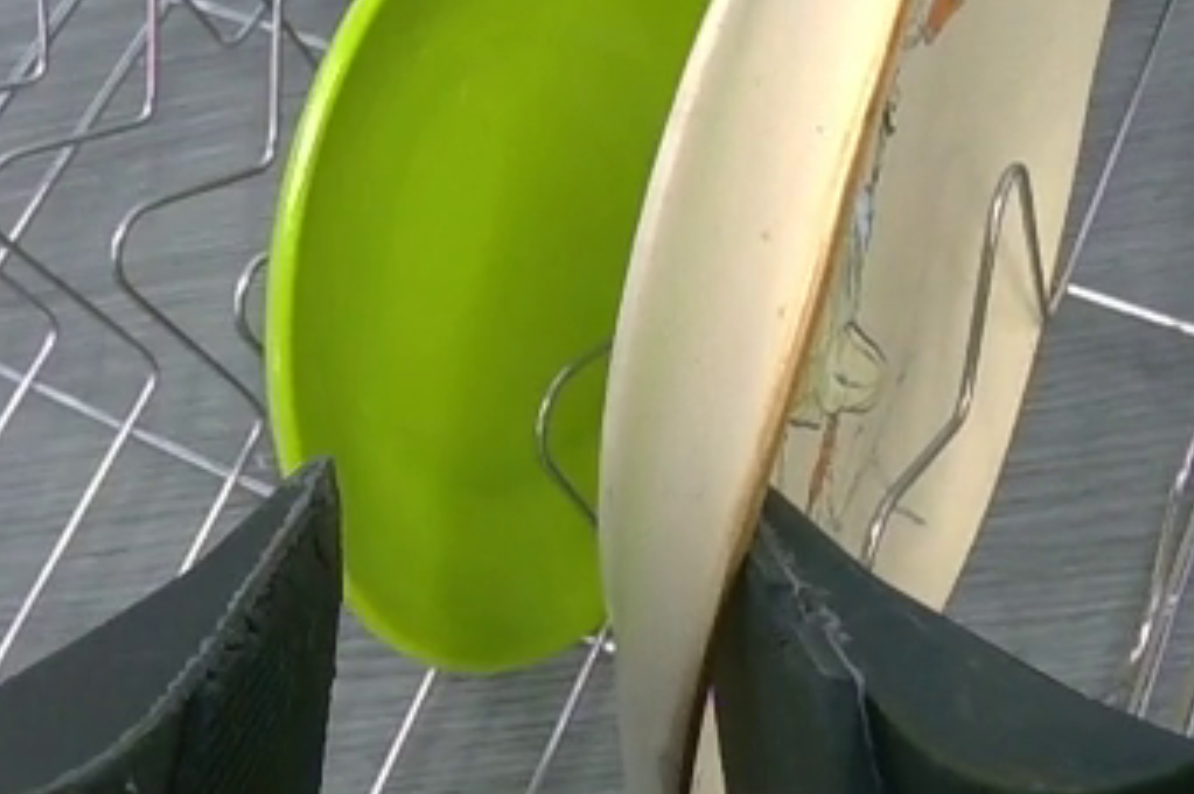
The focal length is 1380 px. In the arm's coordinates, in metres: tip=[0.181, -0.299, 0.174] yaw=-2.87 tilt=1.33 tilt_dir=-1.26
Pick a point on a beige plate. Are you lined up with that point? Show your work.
Beige plate: at (765, 239)
Spot straight below the gripper: (637, 747)
Offset right in the image ~ 0.026 m
Offset up in the image ~ 0.014 m
Image right, in the arm's axes = (cos(yaw), sin(yaw)) = (cos(-2.87), sin(-2.87)) = (-0.963, -0.268)
Image up, in the arm's axes = (-sin(yaw), cos(yaw)) = (0.268, -0.963)
Move = offset right * image right + offset up * image up = 0.026 * (-0.963, -0.268) + 0.014 * (0.268, -0.963) = (-0.021, -0.020) m
New position = tip + move = (0.181, -0.299) + (-0.021, -0.020) = (0.160, -0.319) m
Length of the move = sqrt((-0.021)**2 + (-0.020)**2) = 0.029 m
Lined up (within 0.02 m)? 0.029 >= 0.02, so no
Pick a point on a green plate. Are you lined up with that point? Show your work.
Green plate: at (470, 162)
Spot straight below the gripper: (637, 747)
Offset right in the image ~ -0.016 m
Offset up in the image ~ 0.070 m
Image right, in the arm's axes = (cos(yaw), sin(yaw)) = (cos(-2.87), sin(-2.87)) = (-0.963, -0.268)
Image up, in the arm's axes = (-sin(yaw), cos(yaw)) = (0.268, -0.963)
Move = offset right * image right + offset up * image up = -0.016 * (-0.963, -0.268) + 0.070 * (0.268, -0.963) = (0.034, -0.063) m
New position = tip + move = (0.181, -0.299) + (0.034, -0.063) = (0.215, -0.362) m
Length of the move = sqrt(0.034**2 + (-0.063)**2) = 0.072 m
Lined up (within 0.02 m)? 0.072 >= 0.02, so no
